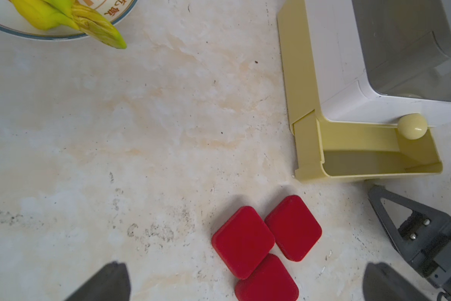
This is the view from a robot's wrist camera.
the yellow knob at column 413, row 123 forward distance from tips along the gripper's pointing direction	0.191 m.
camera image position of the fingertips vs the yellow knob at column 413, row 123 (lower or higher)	Lower.
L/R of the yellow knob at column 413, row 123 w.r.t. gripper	Right.
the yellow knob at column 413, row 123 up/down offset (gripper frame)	Down by 0.038 m.
